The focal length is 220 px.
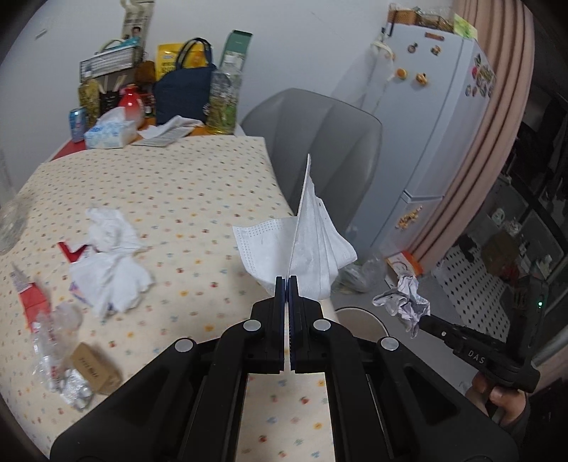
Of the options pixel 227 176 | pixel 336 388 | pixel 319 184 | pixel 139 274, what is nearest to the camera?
pixel 336 388

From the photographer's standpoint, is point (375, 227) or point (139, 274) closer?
point (139, 274)

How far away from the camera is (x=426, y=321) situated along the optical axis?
0.200 metres

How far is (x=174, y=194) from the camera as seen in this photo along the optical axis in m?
0.334

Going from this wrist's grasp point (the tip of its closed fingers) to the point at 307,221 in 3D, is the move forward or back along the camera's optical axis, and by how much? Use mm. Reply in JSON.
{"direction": "forward", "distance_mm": 24}

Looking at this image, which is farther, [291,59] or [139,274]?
[291,59]

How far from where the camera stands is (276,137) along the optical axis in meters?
0.694

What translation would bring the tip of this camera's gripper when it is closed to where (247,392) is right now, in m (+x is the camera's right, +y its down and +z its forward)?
(-0.033, 0.116, 0.027)

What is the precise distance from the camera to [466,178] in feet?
3.012

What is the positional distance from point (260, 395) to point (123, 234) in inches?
9.97

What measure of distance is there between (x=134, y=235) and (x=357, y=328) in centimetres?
69.0

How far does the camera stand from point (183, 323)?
0.192m

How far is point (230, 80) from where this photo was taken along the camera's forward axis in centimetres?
46.6

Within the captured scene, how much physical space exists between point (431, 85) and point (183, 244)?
1.078 metres

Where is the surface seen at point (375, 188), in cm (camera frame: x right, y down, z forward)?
(49.4, -21.3, 109.2)

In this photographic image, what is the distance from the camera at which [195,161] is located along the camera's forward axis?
0.420m

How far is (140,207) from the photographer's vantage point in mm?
294

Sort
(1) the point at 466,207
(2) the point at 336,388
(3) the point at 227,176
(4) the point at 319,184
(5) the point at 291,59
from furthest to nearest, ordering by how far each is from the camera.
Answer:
(1) the point at 466,207, (5) the point at 291,59, (4) the point at 319,184, (3) the point at 227,176, (2) the point at 336,388

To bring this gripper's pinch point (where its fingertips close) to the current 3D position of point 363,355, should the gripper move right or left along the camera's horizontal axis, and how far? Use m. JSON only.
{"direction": "right", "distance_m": 0.030}

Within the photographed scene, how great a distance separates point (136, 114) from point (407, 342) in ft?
5.144

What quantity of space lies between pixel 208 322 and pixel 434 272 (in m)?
1.794

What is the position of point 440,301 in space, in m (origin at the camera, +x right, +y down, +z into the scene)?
(1.132, 0.533, 1.220)

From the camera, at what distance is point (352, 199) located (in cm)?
54.4

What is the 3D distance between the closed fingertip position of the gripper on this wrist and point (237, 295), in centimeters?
12.2

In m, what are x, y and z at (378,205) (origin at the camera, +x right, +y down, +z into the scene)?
(0.510, -0.118, 1.099)

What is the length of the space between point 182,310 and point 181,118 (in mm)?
558

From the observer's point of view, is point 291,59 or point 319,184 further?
point 291,59
